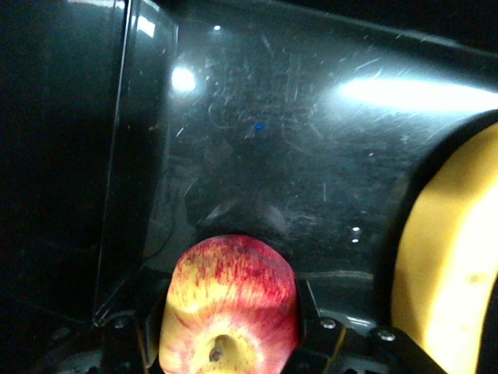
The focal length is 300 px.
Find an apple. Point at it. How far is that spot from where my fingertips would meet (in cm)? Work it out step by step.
Where the fingertips would meet: at (232, 304), depth ≈ 16.4 cm
Apple: at (230, 305), depth ≈ 12.1 cm
Forward = object depth − fingertip depth = 12.1 − 16.4 = -4.3 cm
Right of the fingertips ≈ 0.2 cm
Down from the fingertips ≈ -1.6 cm
Straight-line distance = √(forward² + right² + down²) = √((-4.3)² + 0.2² + (-1.6)²) = 4.6 cm
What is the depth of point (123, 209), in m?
0.182
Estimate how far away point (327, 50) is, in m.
0.154
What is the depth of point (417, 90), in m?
0.156
